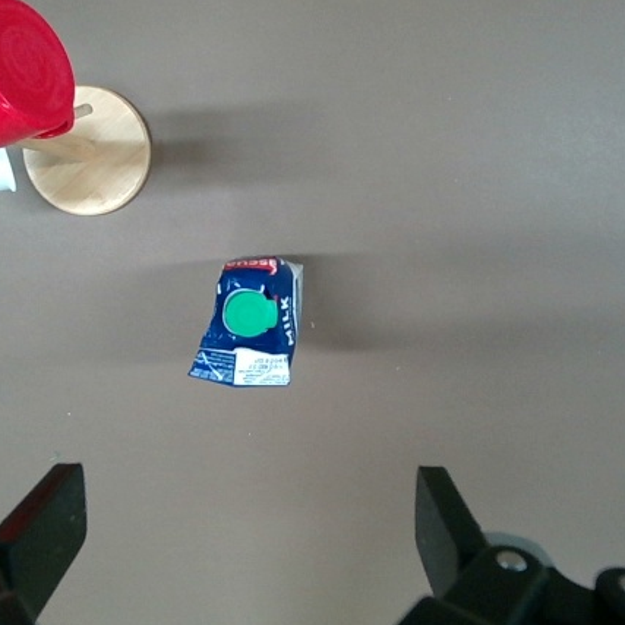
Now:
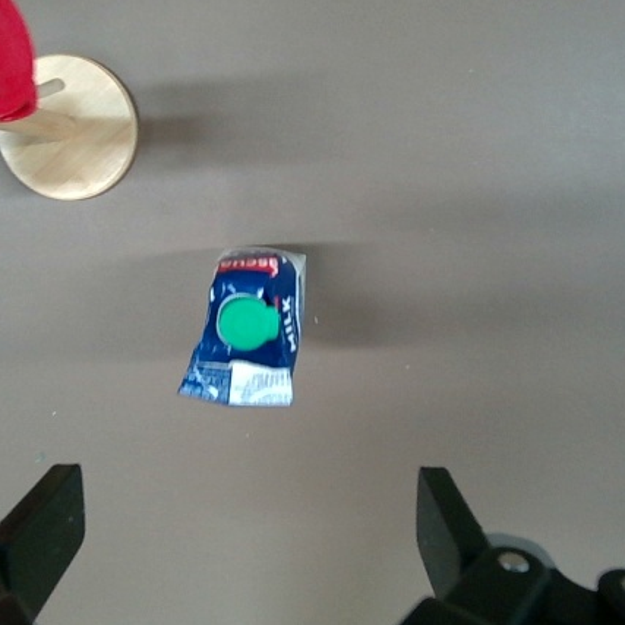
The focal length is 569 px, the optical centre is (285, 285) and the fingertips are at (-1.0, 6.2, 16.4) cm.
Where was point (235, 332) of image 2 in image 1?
[239, 322]
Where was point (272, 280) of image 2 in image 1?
[272, 278]
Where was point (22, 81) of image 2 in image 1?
[65, 103]
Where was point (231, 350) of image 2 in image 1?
[236, 337]
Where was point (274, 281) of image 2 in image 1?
[273, 279]
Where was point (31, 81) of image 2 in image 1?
[71, 103]
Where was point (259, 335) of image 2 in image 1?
[261, 325]
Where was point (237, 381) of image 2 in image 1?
[241, 365]
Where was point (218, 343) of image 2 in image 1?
[224, 331]
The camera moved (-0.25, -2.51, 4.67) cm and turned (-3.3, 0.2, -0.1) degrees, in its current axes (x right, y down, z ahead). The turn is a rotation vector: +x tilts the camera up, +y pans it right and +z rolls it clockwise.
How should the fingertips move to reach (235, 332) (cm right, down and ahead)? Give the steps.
In image 1: (239, 322)
Lens distortion: small
Corrected for the turn = (239, 322) rotated by (3.3, -0.2, 0.1) degrees = (237, 289)
Shift in y = 289 - 332 = -43 px
Pixels from centre = 289 - 285 = 4 px
Depth = (focal length * move down - pixels from centre * move ahead) / shift = (569 * (-2.51) - 4 * 4.67) / (-43) = (-1428.19 - 18.68) / (-43) = -1446.87 / (-43) = 33.6 cm
Right of the camera = (x - centre x) * depth / focal length = (235 - 285) * 33.6 / 569 = -3.0 cm
Down from the camera = (y - centre y) * depth / focal length = (332 - 285) * 33.6 / 569 = 2.8 cm
From the fingertips = (right, down, depth) - fingertips = (-3.0, 2.8, 33.6) - (-1.0, 6.2, 16.4) = (-2.0, -3.4, 17.2) cm
If I closed now, would that point be between the fingertips? no
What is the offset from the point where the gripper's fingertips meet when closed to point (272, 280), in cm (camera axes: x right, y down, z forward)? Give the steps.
In image 1: (272, 278)
Lens distortion: small
Corrected for the turn = (272, 278) rotated by (3.3, -0.2, 0.1) degrees = (270, 245)
Shift in y = 245 - 280 = -35 px
Pixels from centre = 245 - 285 = -40 px
Depth = (focal length * move down - pixels from centre * move ahead) / shift = (569 * (-2.51) - (-40) * 4.67) / (-35) = (-1428.19 - (-186.8)) / (-35) = -1241.39 / (-35) = 35.5 cm
Right of the camera = (x - centre x) * depth / focal length = (272 - 285) * 35.5 / 569 = -0.8 cm
Down from the camera = (y - centre y) * depth / focal length = (280 - 285) * 35.5 / 569 = -0.3 cm
From the fingertips = (right, down, depth) - fingertips = (-0.8, -0.3, 35.5) - (-1.0, 6.2, 16.4) = (0.2, -6.5, 19.1) cm
If I closed now, would that point be between the fingertips? no
